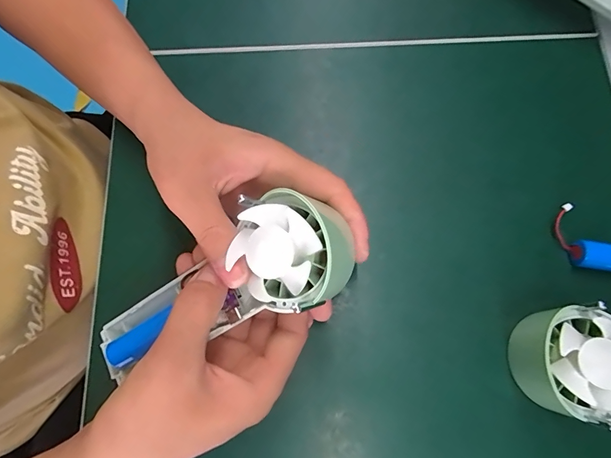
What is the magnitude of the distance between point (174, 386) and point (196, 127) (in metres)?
0.139

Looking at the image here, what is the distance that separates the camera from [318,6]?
35.92 inches

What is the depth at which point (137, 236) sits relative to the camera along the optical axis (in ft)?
0.965

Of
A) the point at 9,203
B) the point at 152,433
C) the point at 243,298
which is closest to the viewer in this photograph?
the point at 152,433

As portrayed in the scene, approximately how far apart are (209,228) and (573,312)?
215 mm

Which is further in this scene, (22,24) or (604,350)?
(22,24)

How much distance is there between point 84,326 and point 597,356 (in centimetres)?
33.1

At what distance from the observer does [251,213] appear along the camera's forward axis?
0.192 metres

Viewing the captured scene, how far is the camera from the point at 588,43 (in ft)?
1.020

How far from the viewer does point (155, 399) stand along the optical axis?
0.580 ft

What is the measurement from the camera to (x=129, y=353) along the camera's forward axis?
0.234m

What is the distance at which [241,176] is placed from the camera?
213 mm

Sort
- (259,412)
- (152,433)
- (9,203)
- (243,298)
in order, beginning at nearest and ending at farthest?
(152,433) < (259,412) < (243,298) < (9,203)

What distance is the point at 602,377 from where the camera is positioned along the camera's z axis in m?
0.205

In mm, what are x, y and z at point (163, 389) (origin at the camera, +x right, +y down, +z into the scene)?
(-65, 73, 177)

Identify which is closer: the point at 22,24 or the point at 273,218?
the point at 273,218

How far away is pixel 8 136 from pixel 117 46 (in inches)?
3.76

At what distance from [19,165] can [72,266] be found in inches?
2.92

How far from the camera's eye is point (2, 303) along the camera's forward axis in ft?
0.692

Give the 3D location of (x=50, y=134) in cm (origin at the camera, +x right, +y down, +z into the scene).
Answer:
(-19.9, -7.4, 30.3)

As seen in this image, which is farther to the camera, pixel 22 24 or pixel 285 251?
pixel 22 24

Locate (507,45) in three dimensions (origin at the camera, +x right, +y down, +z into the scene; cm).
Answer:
(16.8, -15.2, 32.2)

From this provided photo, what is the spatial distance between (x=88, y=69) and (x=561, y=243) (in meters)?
0.344
